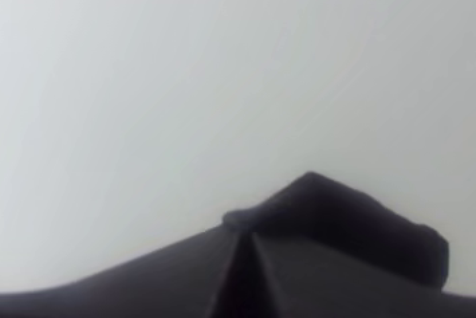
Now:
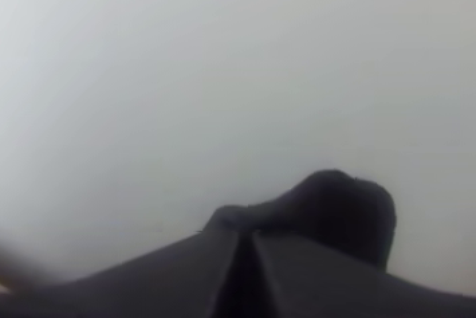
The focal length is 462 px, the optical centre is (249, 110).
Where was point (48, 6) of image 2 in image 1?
[44, 218]
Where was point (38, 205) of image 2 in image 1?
out of view
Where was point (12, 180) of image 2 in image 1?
out of view
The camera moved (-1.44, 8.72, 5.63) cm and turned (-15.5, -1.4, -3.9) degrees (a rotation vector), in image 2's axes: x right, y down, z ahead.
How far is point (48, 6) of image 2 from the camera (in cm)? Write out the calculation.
Same point in image 1: (44, 218)
Lens distortion: too large to triangulate
Depth: about 46.3 cm
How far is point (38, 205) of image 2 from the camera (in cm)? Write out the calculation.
Same point in image 1: out of view, so can't triangulate
Depth: about 55.9 cm
